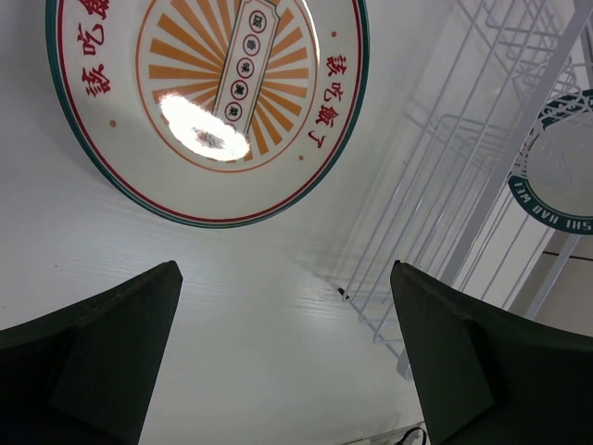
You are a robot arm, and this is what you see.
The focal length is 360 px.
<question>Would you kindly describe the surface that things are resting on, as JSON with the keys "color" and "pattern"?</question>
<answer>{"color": "white", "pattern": "plain"}</answer>
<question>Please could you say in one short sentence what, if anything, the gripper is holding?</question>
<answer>The gripper is not holding anything between its fingers.</answer>
<question>Give me the depth of the orange plate at 209,101. Report lengths in inches. A rough figure will do. Don't use digits.</question>
<answer>nine inches</answer>
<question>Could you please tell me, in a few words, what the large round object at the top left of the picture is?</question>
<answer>A decorated plate</answer>
